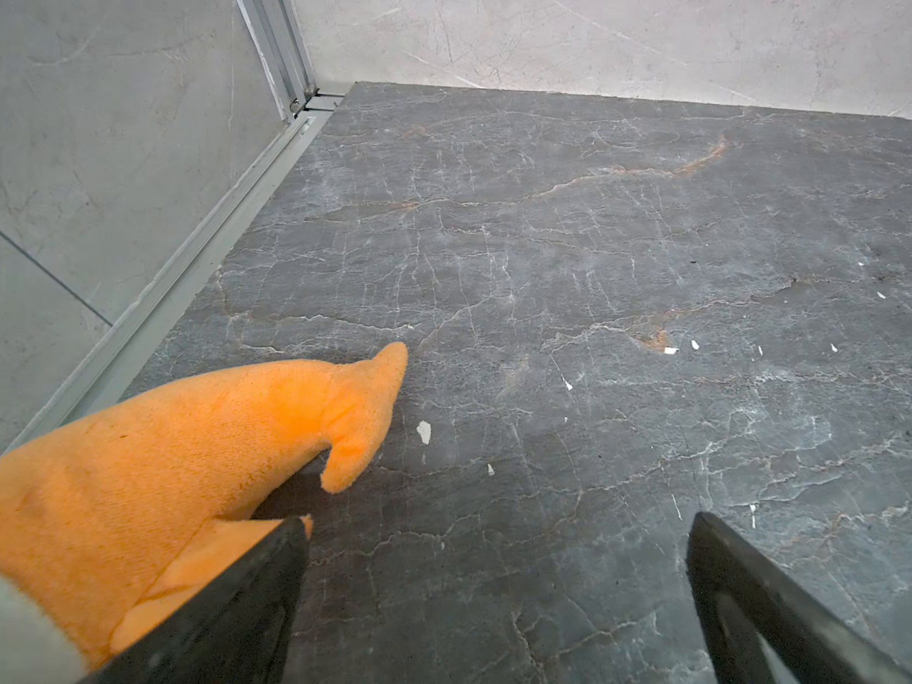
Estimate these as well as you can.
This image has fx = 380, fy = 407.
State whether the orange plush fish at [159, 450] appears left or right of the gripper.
left
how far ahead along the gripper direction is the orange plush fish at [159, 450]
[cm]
2.5 centimeters
